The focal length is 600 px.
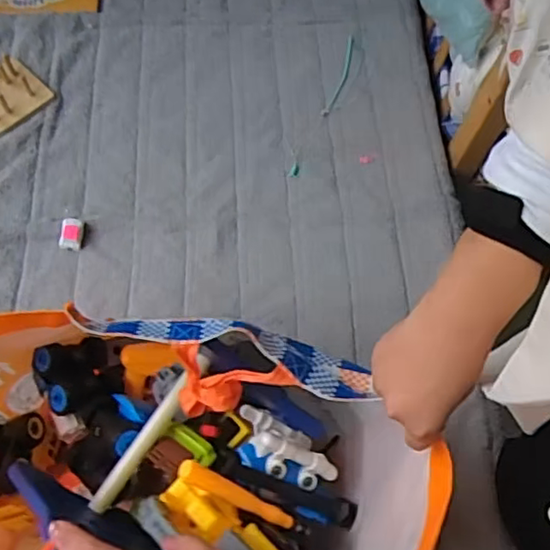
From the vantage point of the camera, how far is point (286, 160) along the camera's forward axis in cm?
90.5

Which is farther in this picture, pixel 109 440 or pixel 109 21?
pixel 109 21

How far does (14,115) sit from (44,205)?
158 millimetres

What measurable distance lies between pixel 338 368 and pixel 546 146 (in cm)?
26.7

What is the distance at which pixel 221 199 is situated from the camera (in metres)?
0.874

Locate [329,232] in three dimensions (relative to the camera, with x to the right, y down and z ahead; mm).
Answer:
(78, -61, 865)

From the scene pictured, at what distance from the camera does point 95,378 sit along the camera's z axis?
685 millimetres

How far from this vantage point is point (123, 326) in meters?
0.527

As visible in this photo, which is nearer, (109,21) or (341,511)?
(341,511)

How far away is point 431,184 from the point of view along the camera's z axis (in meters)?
0.889

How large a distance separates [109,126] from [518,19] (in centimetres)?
59.4

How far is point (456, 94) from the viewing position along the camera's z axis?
0.889 metres

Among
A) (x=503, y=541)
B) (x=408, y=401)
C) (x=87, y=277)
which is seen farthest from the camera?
(x=87, y=277)

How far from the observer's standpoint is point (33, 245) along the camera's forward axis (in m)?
0.818

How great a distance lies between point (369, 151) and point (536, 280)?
0.537 meters

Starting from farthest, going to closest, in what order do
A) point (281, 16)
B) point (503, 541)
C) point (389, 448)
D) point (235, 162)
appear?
point (281, 16) > point (235, 162) > point (503, 541) > point (389, 448)

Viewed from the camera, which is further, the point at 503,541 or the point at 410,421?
the point at 503,541

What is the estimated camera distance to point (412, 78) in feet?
3.183

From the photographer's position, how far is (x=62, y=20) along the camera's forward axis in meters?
0.958

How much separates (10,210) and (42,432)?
1.128 feet

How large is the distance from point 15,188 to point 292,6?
55.7 centimetres

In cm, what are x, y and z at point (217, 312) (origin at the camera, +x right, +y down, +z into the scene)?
(-7.8, 5.0, 81.5)

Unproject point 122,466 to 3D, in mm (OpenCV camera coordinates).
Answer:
(-145, 182, 578)
